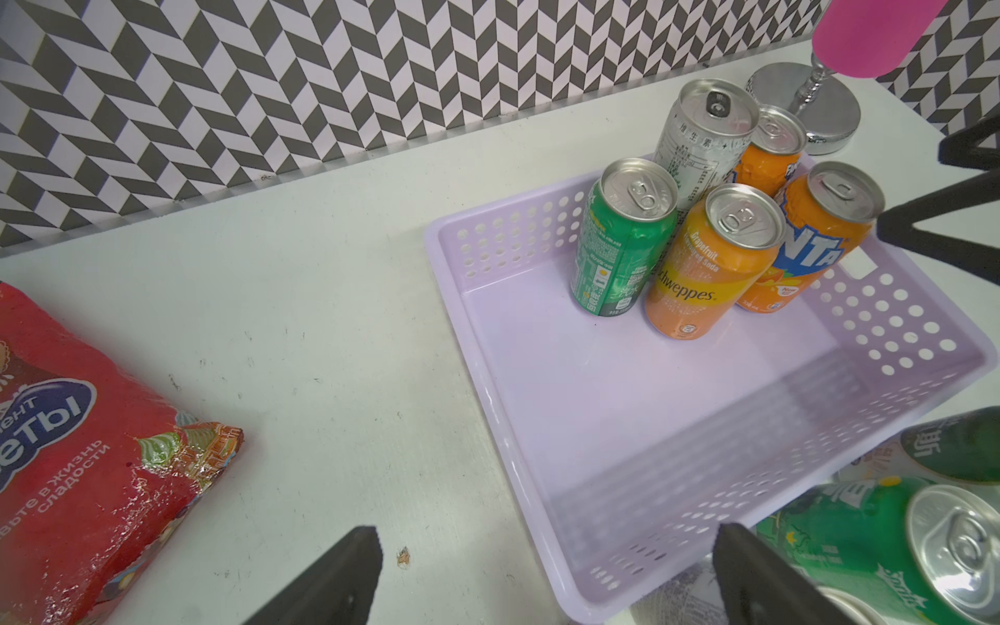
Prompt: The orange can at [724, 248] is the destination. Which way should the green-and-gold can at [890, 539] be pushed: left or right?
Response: Left

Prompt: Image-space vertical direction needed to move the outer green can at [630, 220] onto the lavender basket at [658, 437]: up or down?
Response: Down

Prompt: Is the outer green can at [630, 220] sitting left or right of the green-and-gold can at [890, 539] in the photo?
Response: Left

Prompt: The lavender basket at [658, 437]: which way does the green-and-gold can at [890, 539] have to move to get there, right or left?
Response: Left

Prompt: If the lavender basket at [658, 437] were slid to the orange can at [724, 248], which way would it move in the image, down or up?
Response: Up

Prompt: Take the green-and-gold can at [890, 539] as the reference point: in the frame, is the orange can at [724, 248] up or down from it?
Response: Up

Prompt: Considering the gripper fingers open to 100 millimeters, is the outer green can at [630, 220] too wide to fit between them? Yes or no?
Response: No

